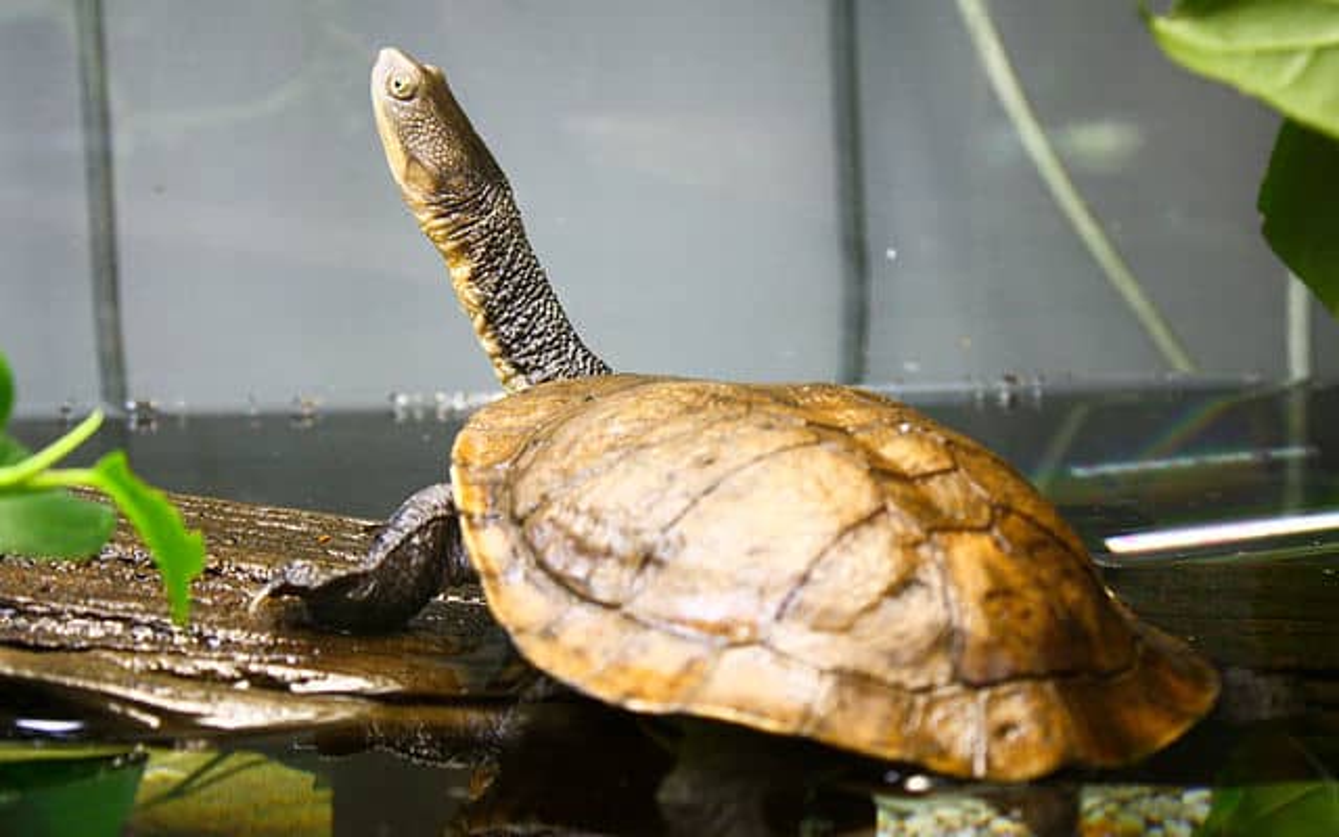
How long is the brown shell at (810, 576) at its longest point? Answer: 19.8 centimeters
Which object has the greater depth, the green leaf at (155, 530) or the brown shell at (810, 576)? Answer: the brown shell
